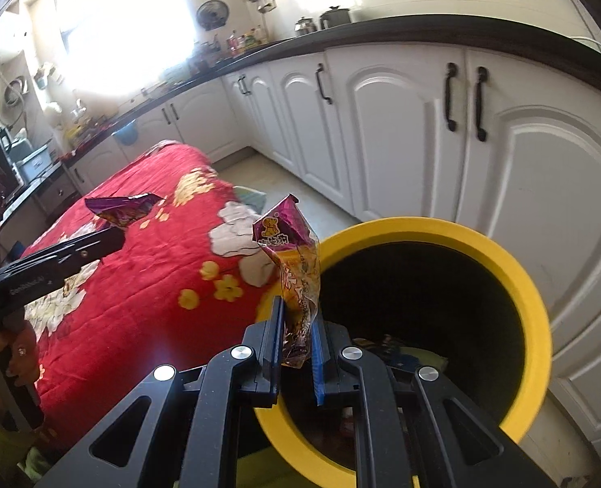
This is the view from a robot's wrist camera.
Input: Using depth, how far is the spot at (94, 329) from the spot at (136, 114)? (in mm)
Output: 1630
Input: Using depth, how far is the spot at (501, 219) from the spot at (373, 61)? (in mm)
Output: 404
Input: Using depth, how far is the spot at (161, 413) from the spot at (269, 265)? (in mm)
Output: 178
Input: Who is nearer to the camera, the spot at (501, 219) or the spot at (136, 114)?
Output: spot at (501, 219)
